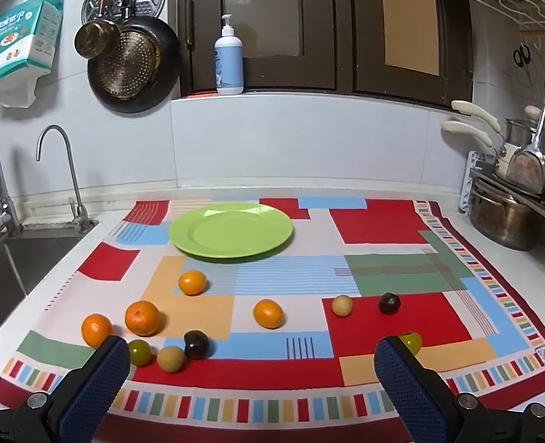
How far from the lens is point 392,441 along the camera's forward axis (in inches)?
7.25

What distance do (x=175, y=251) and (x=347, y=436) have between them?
383 millimetres

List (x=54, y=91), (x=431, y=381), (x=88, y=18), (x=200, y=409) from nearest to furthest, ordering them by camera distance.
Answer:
(x=431, y=381)
(x=200, y=409)
(x=88, y=18)
(x=54, y=91)

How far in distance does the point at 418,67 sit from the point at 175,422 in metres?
0.837

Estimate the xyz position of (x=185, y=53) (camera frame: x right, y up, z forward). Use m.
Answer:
(-0.190, 0.394, 0.587)

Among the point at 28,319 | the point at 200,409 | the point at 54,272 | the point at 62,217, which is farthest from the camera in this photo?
the point at 62,217

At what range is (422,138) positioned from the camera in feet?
2.036

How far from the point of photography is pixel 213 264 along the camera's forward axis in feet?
1.444

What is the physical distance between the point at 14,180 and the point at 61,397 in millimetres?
909

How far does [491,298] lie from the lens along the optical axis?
0.355 metres

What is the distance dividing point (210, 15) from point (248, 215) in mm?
480

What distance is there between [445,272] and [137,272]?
49.1 cm

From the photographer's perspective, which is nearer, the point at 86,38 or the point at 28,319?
the point at 28,319

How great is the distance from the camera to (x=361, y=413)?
0.215 meters

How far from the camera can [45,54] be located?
44.4 centimetres

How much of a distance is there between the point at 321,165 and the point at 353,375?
1.578 feet

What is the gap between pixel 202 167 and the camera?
646 millimetres

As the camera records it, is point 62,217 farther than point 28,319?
Yes

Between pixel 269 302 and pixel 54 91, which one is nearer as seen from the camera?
pixel 269 302

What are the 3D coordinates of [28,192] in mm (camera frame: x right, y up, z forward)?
(-696, 103, 640)

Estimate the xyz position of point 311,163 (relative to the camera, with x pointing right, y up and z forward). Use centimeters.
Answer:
(8.8, 12.9, 64.8)

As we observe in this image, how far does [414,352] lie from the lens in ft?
0.865

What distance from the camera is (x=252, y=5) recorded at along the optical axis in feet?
1.867
